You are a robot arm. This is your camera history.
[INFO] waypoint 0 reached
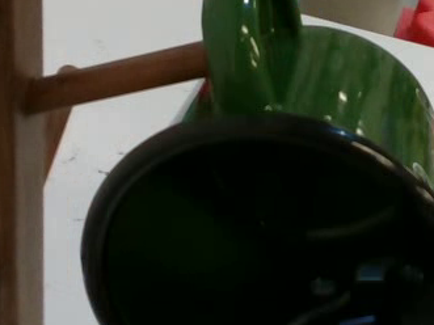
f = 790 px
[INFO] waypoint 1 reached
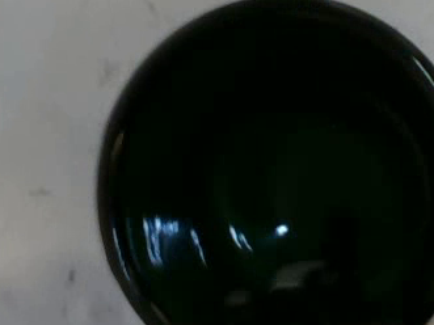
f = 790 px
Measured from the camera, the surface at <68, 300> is 0.28 meters away.
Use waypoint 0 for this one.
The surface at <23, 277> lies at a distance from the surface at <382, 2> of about 1.81 meters.
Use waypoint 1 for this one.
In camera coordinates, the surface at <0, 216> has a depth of 0.29 meters.
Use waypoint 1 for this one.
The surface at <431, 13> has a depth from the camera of 0.25 meters.
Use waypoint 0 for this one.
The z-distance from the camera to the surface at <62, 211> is 0.55 meters.
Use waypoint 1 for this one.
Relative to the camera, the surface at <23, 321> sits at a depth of 0.28 meters.
